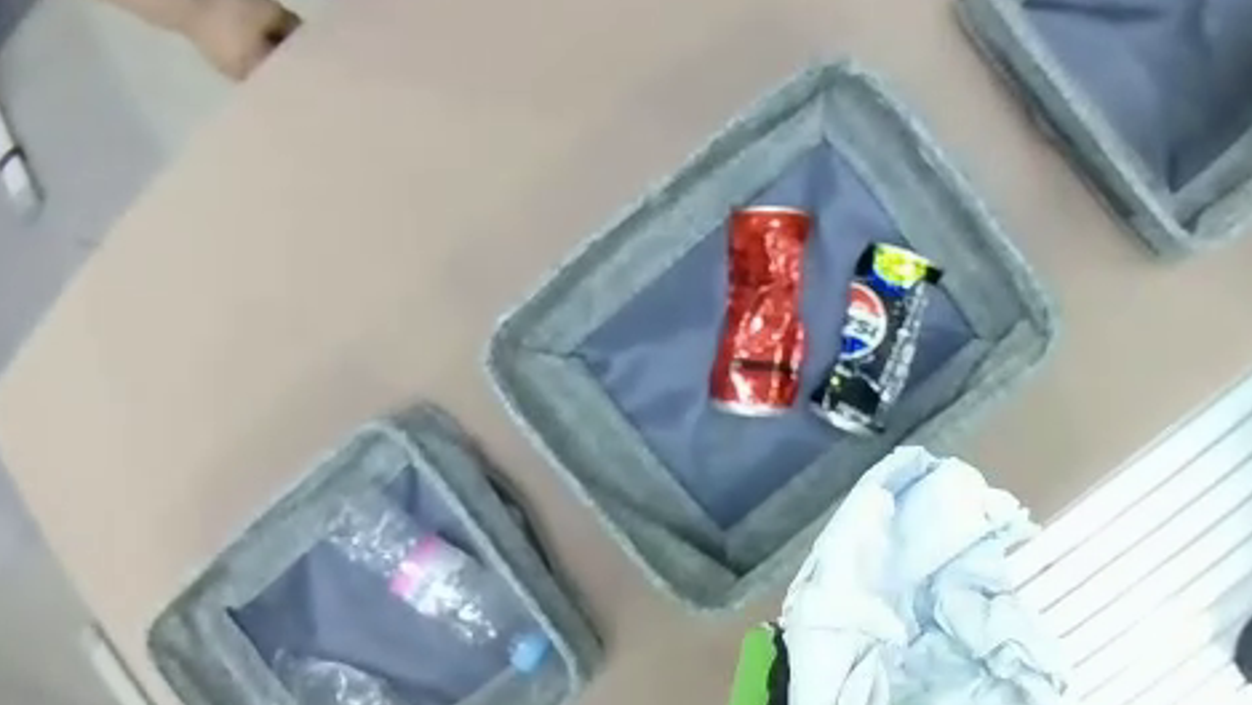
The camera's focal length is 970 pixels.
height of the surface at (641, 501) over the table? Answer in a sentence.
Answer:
Its height is 0.030 meters.
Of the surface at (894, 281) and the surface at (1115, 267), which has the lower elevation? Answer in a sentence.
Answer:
It's the surface at (1115, 267).
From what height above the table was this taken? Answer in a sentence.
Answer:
The camera is at 0.622 meters.
